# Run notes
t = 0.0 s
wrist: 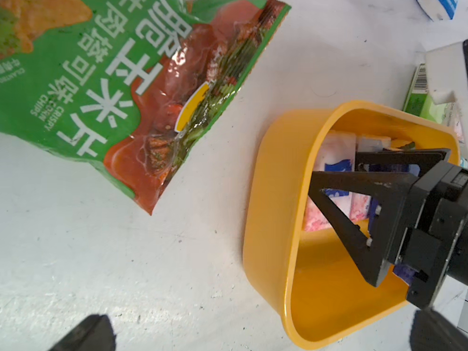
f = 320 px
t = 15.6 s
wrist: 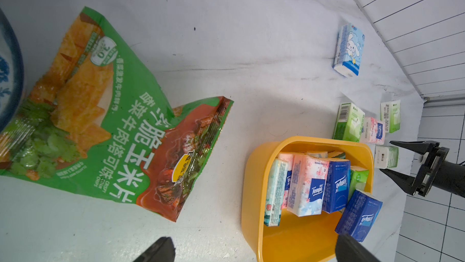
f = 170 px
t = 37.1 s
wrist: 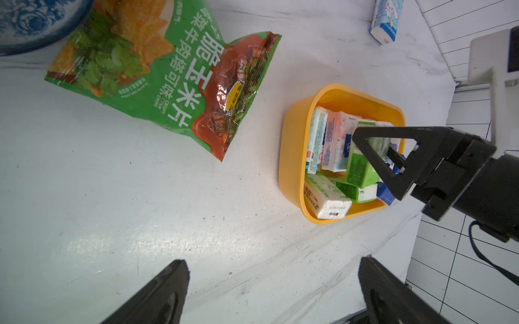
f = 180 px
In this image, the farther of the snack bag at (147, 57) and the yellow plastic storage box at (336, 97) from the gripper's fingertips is the yellow plastic storage box.
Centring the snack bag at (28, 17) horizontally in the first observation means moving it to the right.
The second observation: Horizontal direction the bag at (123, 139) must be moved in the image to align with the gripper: right.
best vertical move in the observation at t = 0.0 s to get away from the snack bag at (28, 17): down
